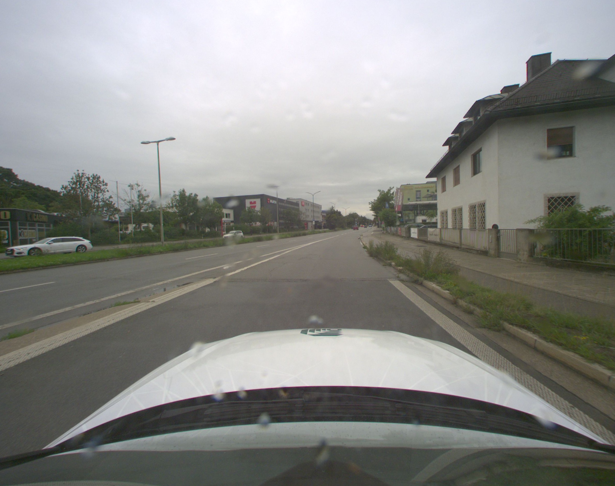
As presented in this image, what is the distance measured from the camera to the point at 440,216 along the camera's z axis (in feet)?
79.0

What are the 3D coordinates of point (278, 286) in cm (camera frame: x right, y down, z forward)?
(-76, 116, 698)

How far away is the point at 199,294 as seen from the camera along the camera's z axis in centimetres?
631

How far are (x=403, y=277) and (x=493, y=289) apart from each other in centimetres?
278

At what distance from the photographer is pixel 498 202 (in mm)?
11992

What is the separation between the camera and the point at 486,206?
13.3 m

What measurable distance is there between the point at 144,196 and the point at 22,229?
13.0 m

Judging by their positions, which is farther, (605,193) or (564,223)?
(605,193)

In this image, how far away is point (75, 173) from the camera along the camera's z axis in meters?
29.4

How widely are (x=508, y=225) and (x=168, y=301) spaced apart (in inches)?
564

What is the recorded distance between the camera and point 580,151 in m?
10.7

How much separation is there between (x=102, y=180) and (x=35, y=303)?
33494 mm

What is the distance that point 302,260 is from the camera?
12.7 meters

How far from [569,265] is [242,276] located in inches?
400

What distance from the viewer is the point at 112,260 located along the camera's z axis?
14.4 meters

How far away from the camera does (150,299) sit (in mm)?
5814

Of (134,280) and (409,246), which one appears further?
(409,246)

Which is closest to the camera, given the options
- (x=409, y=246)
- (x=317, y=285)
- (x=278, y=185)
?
(x=317, y=285)

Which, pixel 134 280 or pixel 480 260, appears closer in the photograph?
pixel 134 280

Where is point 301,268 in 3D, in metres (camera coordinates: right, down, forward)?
(-0.20, 1.01, 10.11)

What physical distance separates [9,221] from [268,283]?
36.6 metres

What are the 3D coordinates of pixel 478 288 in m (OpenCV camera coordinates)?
(3.79, 0.99, 5.43)

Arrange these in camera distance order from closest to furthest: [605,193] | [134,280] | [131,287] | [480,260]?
[131,287] → [134,280] → [480,260] → [605,193]
